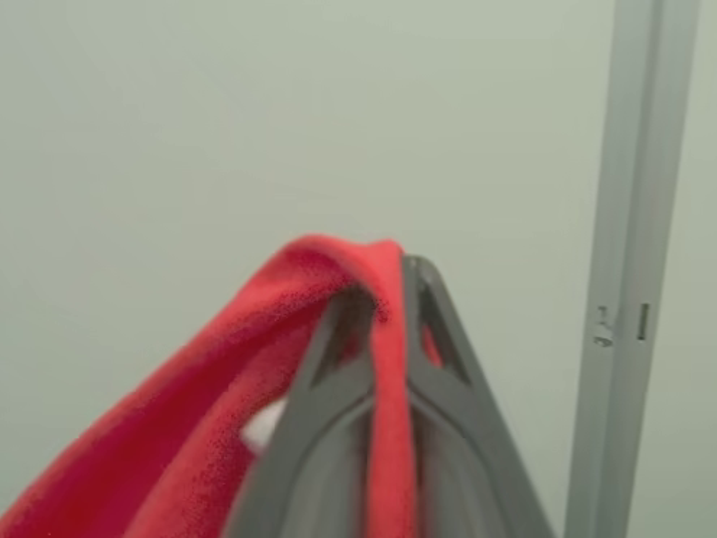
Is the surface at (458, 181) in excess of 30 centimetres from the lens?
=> yes
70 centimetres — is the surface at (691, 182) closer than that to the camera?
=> yes
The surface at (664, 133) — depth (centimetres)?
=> Estimated at 48.3 centimetres.
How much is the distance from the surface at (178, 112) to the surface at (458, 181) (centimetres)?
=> It's about 20.1 centimetres.
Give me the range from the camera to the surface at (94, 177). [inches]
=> The depth is 19.4 inches.
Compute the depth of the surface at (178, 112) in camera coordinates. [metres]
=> Approximately 0.484 metres.
